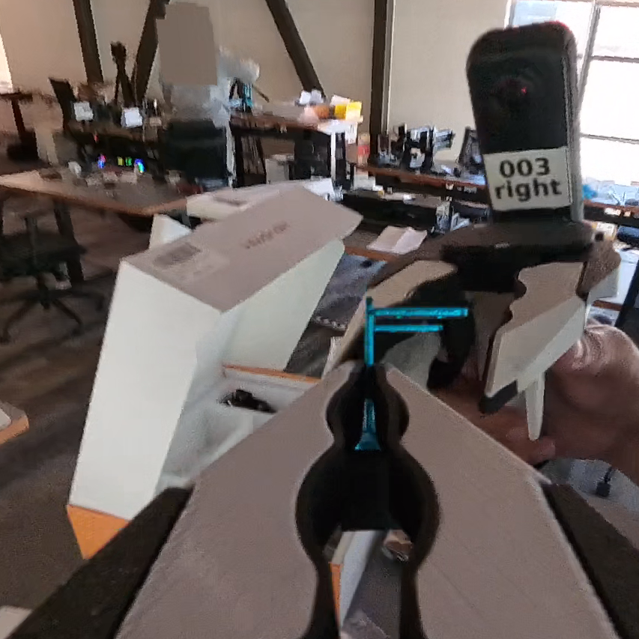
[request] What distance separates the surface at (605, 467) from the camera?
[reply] About 88.4 inches
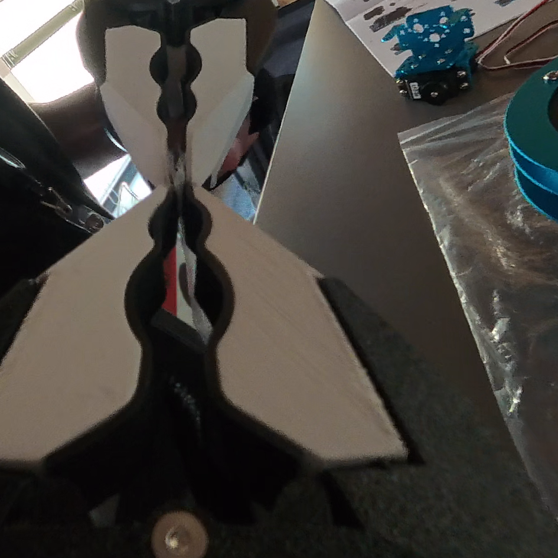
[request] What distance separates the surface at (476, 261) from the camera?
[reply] About 11.3 inches
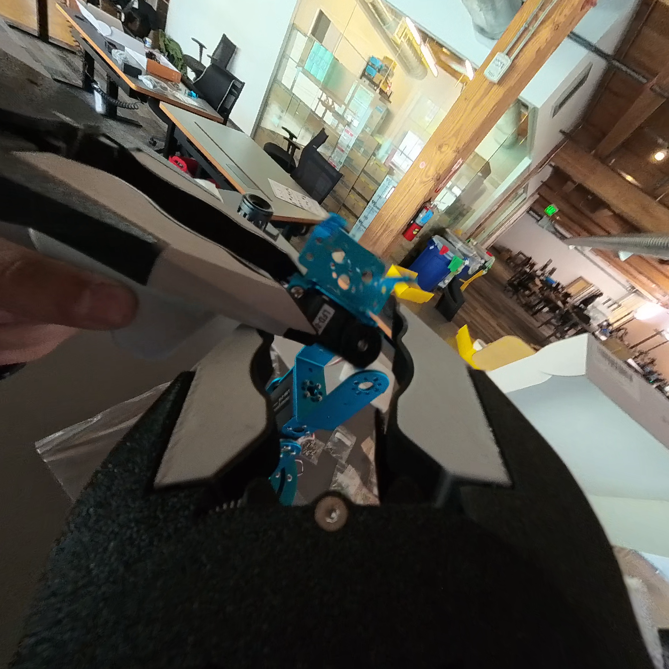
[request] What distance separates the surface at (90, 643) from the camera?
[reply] About 1.5 inches
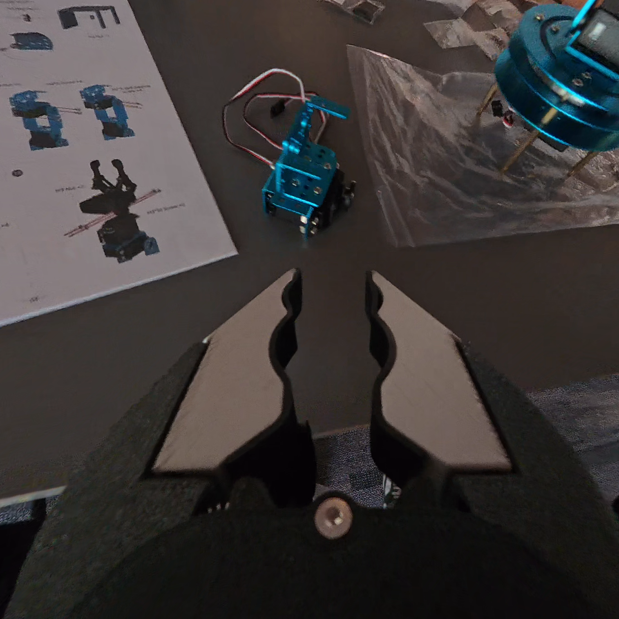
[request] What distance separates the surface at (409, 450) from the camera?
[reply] About 2.6 inches
